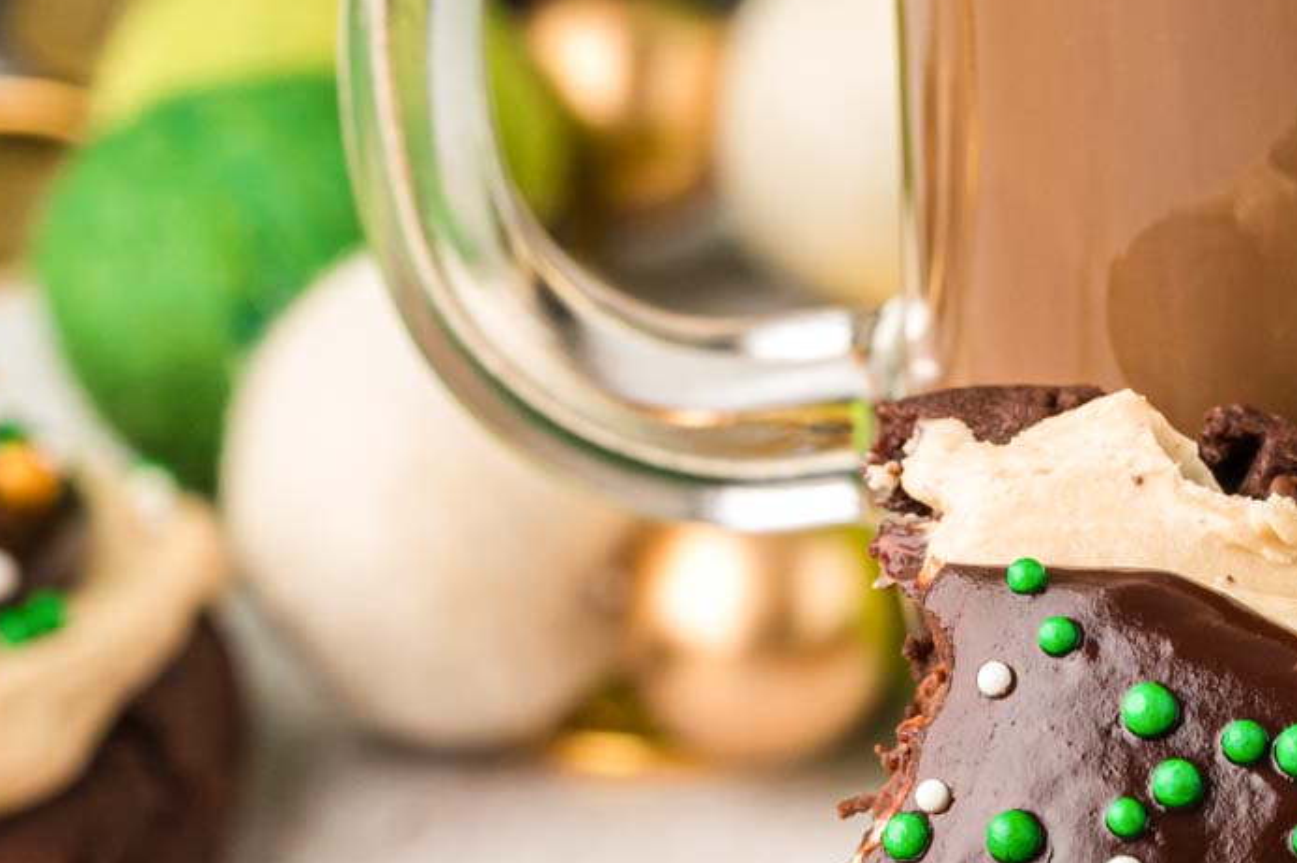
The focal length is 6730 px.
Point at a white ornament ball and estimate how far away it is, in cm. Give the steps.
Pixel: (410, 535)
Endpoints: (270, 333), (548, 725)
Size in the image = √((548 − 270)² + (725 − 333)²) = 481 px
Actual size ≈ 3.5 cm
Depth = focal length × actual size ÷ size in the image = 6730 × 3.5 ÷ 481 = 49.0 cm
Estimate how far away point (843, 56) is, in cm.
53.3
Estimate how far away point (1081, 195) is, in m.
0.377
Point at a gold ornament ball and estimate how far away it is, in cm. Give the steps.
Pixel: (757, 637)
Endpoints: (628, 621), (894, 654)
Size in the image = √((894 − 628)² + (654 − 621)²) = 268 px
Actual size ≈ 2.0 cm
Depth = focal length × actual size ÷ size in the image = 6730 × 2.0 ÷ 268 = 50.2 cm
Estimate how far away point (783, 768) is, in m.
0.509
